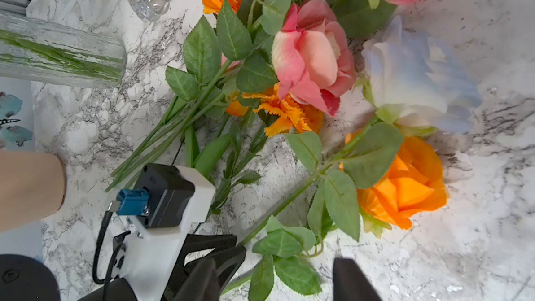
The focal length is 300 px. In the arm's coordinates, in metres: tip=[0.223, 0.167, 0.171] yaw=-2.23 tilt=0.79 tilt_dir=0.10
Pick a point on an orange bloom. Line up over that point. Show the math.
Orange bloom: at (410, 189)
Spot straight below the gripper: (377, 205)
Gap right in the picture ~ 0.020 m
Gap up in the picture ~ 0.012 m
Picture right, in the arm's axes = (cos(yaw), sin(yaw)) = (cos(-2.23), sin(-2.23)) = (-0.612, -0.790)
Picture up, in the arm's axes = (-sin(yaw), cos(yaw)) = (0.790, -0.612)
Move = gap right * picture right + gap up * picture up = 0.020 * (-0.612, -0.790) + 0.012 * (0.790, -0.612) = (-0.003, -0.023) m
Goal = tip + move = (0.223, 0.167) + (-0.003, -0.023) = (0.220, 0.144) m
Distance to move = sqrt((-0.003)**2 + (-0.023)**2) = 0.023 m
Lined up to begin with (within 0.02 m)? 0.023 >= 0.02, so no
